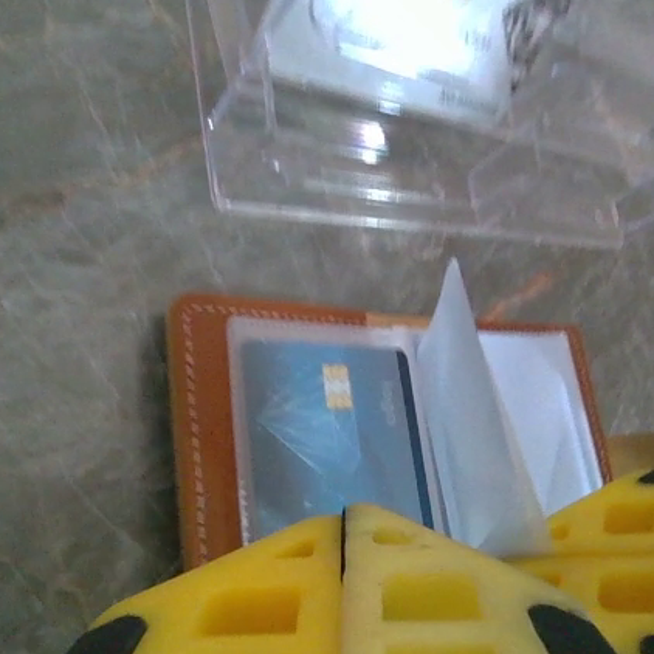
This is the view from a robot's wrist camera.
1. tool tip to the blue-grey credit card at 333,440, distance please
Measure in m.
0.050 m
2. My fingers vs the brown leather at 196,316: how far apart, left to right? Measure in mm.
35 mm to the left
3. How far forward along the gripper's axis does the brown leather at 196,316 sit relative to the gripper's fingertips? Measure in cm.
5.0 cm
